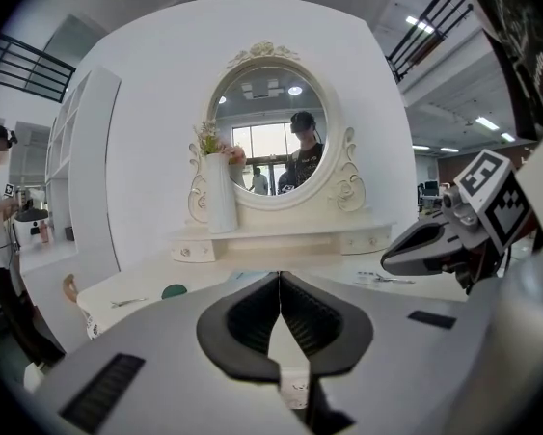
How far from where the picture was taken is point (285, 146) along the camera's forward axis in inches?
19.85

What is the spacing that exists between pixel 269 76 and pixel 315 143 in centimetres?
35.9

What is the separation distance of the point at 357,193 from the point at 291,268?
1.147 feet

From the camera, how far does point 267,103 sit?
0.481 meters

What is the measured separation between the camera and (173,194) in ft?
1.783

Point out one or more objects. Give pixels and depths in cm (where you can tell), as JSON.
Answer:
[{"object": "white vase", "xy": [221, 194], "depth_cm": 41.9}, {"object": "round mirror", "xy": [272, 141]}]

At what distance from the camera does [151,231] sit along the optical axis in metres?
0.595

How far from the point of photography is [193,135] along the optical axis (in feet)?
1.604

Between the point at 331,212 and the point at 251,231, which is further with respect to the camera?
the point at 331,212

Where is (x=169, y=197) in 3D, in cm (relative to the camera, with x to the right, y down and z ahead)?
(-43.6, -7.9, 54.9)

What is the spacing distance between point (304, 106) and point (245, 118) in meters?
0.239

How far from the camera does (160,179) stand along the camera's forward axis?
544 millimetres

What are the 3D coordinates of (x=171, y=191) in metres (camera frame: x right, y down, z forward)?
(-0.423, -0.103, 0.543)

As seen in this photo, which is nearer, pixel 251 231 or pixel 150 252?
pixel 251 231

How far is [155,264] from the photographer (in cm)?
40.8

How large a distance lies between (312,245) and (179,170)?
1.934ft

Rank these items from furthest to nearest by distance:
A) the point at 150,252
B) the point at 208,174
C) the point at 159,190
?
the point at 150,252 > the point at 159,190 > the point at 208,174

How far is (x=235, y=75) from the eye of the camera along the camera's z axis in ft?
1.447
